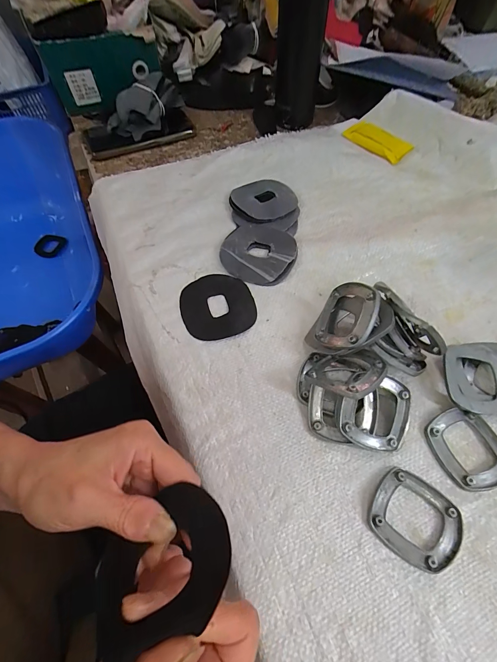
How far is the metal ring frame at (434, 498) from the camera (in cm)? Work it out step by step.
Endpoints: (375, 491), (457, 552)
Physical size ≈ 7.8 cm
Size in pixels = sqrt((457 - 375)^2 + (552 - 491)^2) = 102 px
Focal length ≈ 310 px
Distance = focal length * physical size / size in pixels = 310 * 7.8 / 102 = 23.7 cm
